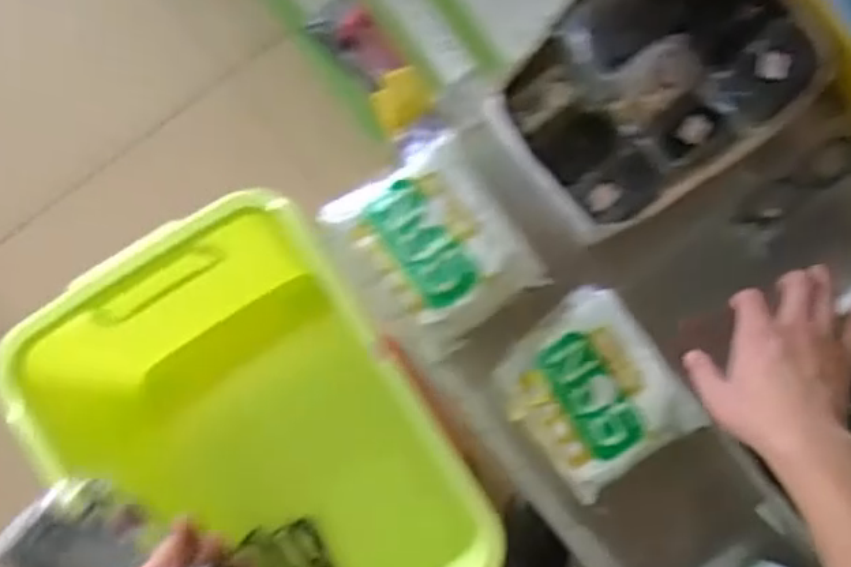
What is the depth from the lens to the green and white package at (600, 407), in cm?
72.2
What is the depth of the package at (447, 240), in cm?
69.2
